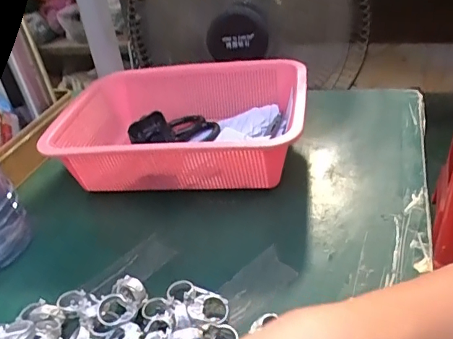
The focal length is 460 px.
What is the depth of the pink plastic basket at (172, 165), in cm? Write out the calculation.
Endpoints: (47, 128), (304, 124)
True size: about 32.5 cm
Size in pixels = sqrt((304 - 47)^2 + (128 - 124)^2) = 257 px
Distance from the camera = focal length * true size / size in pixels = 460 * 32.5 / 257 = 58.2 cm
